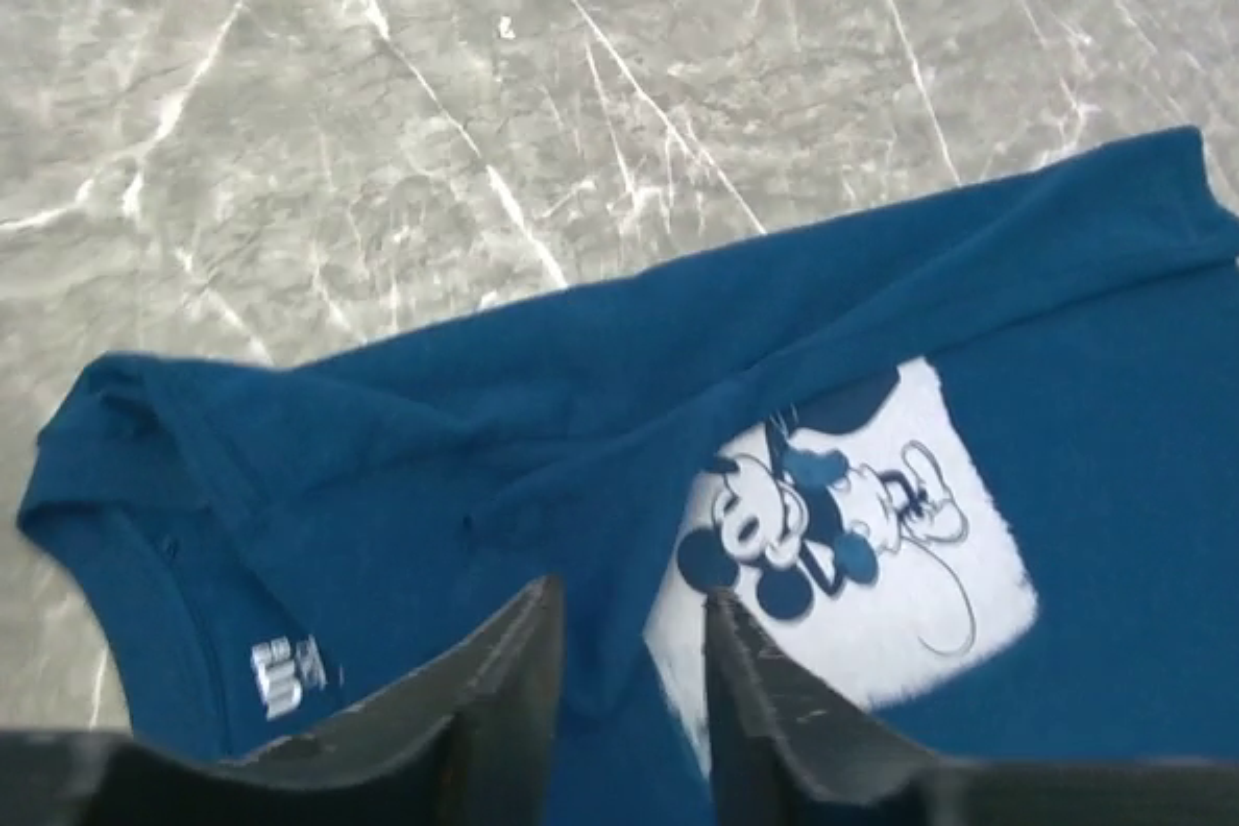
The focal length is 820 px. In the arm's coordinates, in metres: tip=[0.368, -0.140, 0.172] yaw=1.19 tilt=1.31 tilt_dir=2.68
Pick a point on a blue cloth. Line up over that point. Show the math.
Blue cloth: at (345, 509)
Where the gripper would land: (523, 726)
Gap right in the picture ~ -0.069 m
Gap up in the picture ~ 0.068 m
Picture right, in the arm's axes = (cos(yaw), sin(yaw)) = (cos(1.19), sin(1.19)) = (0.372, 0.928)
Picture up, in the arm's axes = (-sin(yaw), cos(yaw)) = (-0.928, 0.372)
Move = gap right * picture right + gap up * picture up = -0.069 * (0.372, 0.928) + 0.068 * (-0.928, 0.372) = (-0.089, -0.039) m
Goal = tip + move = (0.368, -0.140) + (-0.089, -0.039) = (0.279, -0.179) m
Length of the move = sqrt((-0.089)**2 + (-0.039)**2) = 0.097 m
Lined up before moving (within 0.02 m)? 0.097 >= 0.02, so no
